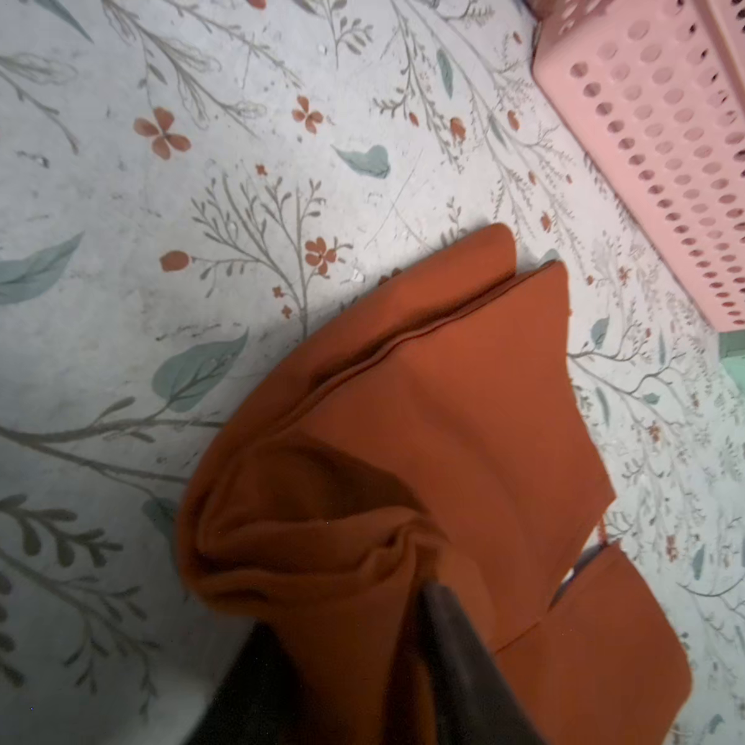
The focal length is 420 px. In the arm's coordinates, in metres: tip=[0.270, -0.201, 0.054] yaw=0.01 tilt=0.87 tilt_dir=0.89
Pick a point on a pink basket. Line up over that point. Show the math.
Pink basket: at (681, 86)
Spot straight below the gripper: (355, 608)
Error right in the image: about 0.203 m
Error up in the image: about 0.213 m
Image right, in the arm's axes = (cos(yaw), sin(yaw)) = (cos(0.01), sin(0.01)) = (1.000, 0.010)
Image up, in the arm's axes = (-sin(yaw), cos(yaw)) = (-0.010, 1.000)
Move = error right * image right + error up * image up = 0.203 * (1.000, 0.010) + 0.213 * (-0.010, 1.000) = (0.201, 0.215) m
Target = tip + move = (0.270, -0.201) + (0.201, 0.215) = (0.471, 0.014) m
Distance to move = sqrt(0.201^2 + 0.215^2) = 0.294 m
Lined up to begin with (within 0.02 m)? 0.294 >= 0.02, so no
